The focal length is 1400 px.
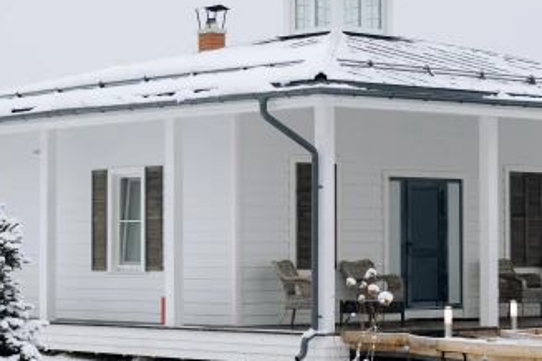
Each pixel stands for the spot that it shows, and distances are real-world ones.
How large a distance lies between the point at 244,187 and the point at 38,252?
14.8 ft

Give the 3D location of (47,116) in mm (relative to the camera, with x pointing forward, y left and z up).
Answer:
(18019, 2853, 815)

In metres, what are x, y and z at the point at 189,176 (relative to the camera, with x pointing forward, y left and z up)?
(18.04, 1.04, 0.05)

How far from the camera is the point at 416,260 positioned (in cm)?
1867

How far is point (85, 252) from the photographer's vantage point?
19.6 m

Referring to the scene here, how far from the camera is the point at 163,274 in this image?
60.1 ft

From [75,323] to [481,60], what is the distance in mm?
6601

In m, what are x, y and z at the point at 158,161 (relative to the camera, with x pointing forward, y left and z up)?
(18.49, 1.48, 0.25)

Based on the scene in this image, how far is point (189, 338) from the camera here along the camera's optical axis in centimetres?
1664

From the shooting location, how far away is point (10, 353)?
12.3 metres

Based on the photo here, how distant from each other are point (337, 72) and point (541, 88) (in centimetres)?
343

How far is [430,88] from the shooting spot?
15128 millimetres

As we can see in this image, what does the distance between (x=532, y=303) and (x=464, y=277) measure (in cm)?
154

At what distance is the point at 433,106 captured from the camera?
15.6m

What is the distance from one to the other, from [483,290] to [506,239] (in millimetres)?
3235

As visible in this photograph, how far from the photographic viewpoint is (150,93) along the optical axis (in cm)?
1675

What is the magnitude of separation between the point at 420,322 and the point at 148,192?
156 inches

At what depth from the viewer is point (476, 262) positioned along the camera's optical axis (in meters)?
19.1
